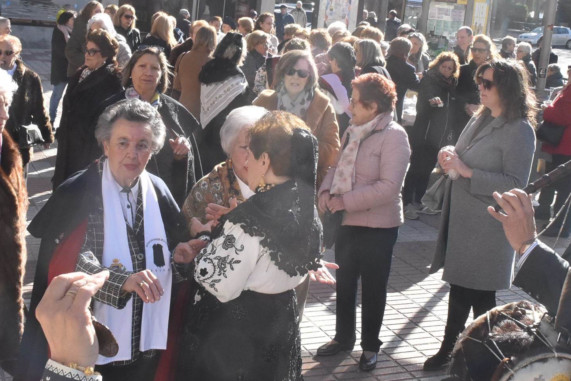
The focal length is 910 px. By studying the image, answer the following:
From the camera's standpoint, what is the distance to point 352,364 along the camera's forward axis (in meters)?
6.05

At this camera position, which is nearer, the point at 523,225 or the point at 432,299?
the point at 523,225

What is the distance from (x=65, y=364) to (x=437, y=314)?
5.39m

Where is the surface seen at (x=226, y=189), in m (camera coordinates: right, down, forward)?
(-0.29, 0.00, 4.49)

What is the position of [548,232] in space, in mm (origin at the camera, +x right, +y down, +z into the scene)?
(2706, 427, 9513)

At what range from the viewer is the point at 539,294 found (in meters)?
3.41

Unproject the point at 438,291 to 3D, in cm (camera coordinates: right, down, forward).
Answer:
(129, 84, 777)

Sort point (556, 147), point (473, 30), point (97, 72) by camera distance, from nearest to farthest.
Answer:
1. point (97, 72)
2. point (556, 147)
3. point (473, 30)

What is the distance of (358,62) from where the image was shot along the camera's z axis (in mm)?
8842

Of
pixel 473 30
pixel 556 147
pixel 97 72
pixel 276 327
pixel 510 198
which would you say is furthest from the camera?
pixel 473 30

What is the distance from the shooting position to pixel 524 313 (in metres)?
3.28

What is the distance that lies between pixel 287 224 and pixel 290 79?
10.2 feet

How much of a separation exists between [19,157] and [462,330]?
3.00 m

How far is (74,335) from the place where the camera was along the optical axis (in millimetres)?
2100

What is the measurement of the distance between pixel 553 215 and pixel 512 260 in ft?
15.3

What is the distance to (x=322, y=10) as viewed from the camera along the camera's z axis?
21101 millimetres

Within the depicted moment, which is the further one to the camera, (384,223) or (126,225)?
(384,223)

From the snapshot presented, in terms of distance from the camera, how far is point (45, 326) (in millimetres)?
2121

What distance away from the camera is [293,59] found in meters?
6.71

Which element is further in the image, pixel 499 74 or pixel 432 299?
pixel 432 299

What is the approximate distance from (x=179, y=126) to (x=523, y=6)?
55.0 meters

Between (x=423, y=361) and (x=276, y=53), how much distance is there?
716 centimetres

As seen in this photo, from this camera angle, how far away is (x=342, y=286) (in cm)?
599
